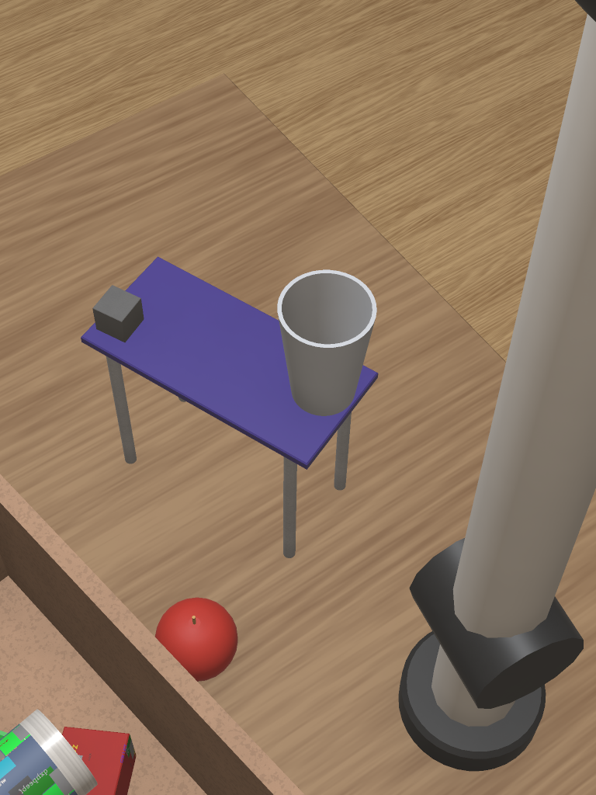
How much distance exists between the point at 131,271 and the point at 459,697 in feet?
1.782

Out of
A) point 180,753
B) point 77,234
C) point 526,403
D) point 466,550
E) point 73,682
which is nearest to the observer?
point 526,403

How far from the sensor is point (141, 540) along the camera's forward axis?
109.4cm

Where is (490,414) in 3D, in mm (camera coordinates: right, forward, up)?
(173, 1171, -15)

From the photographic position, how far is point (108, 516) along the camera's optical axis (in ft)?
3.632

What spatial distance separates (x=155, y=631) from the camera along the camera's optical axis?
104.7 cm

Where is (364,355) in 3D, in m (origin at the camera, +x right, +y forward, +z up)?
(0.047, 0.919, 0.029)

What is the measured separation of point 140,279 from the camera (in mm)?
1034

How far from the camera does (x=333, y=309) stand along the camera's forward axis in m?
0.940

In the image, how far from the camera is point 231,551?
42.88 inches

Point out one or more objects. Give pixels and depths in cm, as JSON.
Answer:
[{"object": "cup", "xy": [325, 321], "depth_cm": 94.9}]

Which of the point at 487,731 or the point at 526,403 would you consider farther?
the point at 487,731

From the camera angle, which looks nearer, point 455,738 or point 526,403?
point 526,403

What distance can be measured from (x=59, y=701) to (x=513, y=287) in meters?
1.500

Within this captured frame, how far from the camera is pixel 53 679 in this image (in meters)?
1.020

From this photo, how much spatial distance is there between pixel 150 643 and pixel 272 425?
0.189 metres

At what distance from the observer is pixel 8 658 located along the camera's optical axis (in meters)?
1.030

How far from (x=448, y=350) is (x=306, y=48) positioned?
5.337 ft
